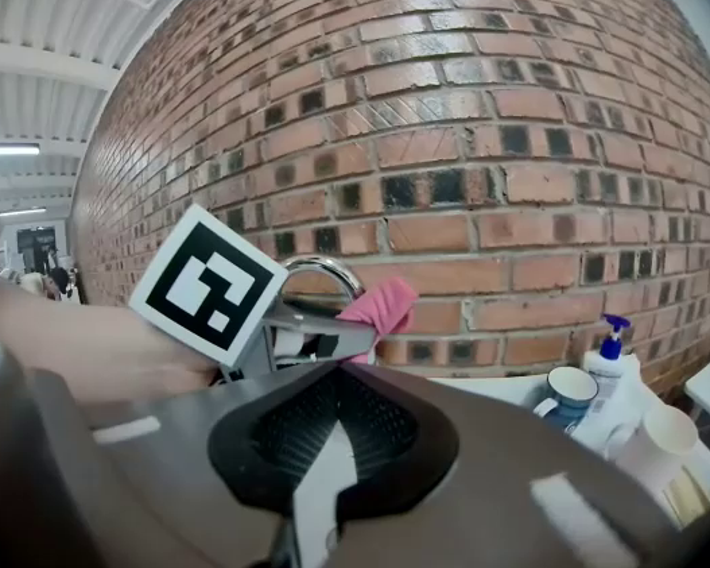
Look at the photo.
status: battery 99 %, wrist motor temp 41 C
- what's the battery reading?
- The battery is at 99 %.
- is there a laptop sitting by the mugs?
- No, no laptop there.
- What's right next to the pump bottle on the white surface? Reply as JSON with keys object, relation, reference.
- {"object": "blue mug", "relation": "next to", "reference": "pump bottle"}
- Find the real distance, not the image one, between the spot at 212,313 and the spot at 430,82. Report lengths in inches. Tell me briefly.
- About 14.8 inches.
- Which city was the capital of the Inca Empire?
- Cusco was the capital of the Inca Empire.
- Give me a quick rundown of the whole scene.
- A gripper is held up close to a brick wall, with a square black-and-white marker and a bit of pink fabric just beyond it. On the right, a white surface holds a couple of mugs and a pump bottle. The far left shows a white ceiling with strip lights and a blurry room in the background.
